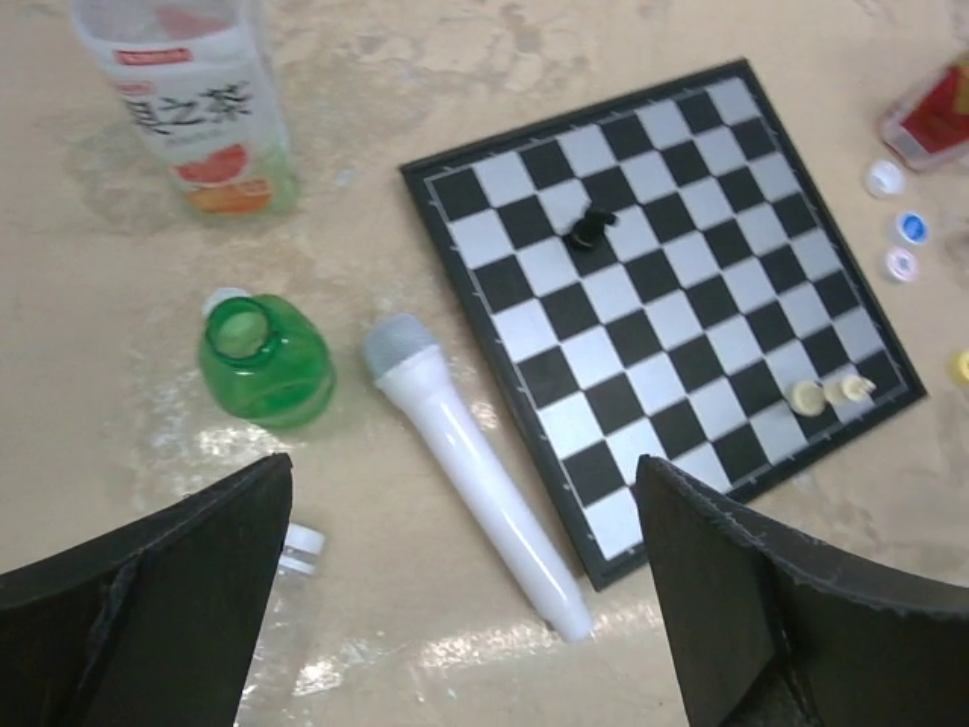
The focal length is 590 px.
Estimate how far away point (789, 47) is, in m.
0.533
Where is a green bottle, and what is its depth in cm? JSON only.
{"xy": [264, 356], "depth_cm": 24.5}
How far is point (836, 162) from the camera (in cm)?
51.6
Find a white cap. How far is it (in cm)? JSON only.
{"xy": [886, 177], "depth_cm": 51.7}
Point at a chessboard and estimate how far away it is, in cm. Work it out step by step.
Pixel: (660, 341)
Edges: (579, 111), (761, 493)
Span in pixels = √((761 - 579)² + (493 - 111)²) = 423 px
True span ≈ 31.2 cm
Distance from the camera = focal length · true span / span in pixels = 590 · 31.2 / 423 = 43.5 cm
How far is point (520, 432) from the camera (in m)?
0.392
